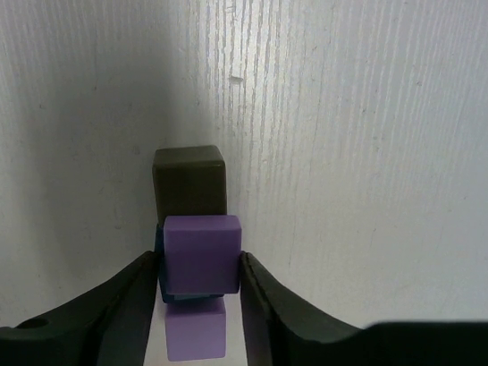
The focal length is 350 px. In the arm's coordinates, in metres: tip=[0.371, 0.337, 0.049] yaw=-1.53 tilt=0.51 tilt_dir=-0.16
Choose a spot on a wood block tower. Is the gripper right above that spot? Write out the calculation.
Wood block tower: at (196, 228)
Where the gripper would land: (198, 259)
Gap right in the image: about -0.001 m
Gap up in the image: about 0.017 m
Image right, in the arm's axes = (cos(yaw), sin(yaw)) = (cos(-1.53), sin(-1.53)) = (0.041, -0.999)
Image up, in the arm's axes = (-sin(yaw), cos(yaw)) = (0.999, 0.041)
Move = gap right * image right + gap up * image up = -0.001 * (0.041, -0.999) + 0.017 * (0.999, 0.041) = (0.017, 0.002) m
Goal = tip + move = (0.371, 0.337) + (0.017, 0.002) = (0.388, 0.339) m
Distance to move = sqrt(0.017^2 + 0.002^2) = 0.017 m
Lined up (within 0.02 m)? 0.017 < 0.02, so yes
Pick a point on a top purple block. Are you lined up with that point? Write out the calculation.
Top purple block: at (202, 256)
Where the gripper would land: (198, 259)
Gap right in the image: about 0.001 m
Gap up in the image: about 0.006 m
Image right, in the arm's axes = (cos(yaw), sin(yaw)) = (cos(-1.53), sin(-1.53)) = (0.041, -0.999)
Image up, in the arm's axes = (-sin(yaw), cos(yaw)) = (0.999, 0.041)
Move = gap right * image right + gap up * image up = 0.001 * (0.041, -0.999) + 0.006 * (0.999, 0.041) = (0.006, -0.001) m
Goal = tip + move = (0.371, 0.337) + (0.006, -0.001) = (0.377, 0.336) m
Distance to move = sqrt(0.006^2 + (-0.001)^2) = 0.006 m
Lined up (within 0.02 m)? 0.006 < 0.02, so yes
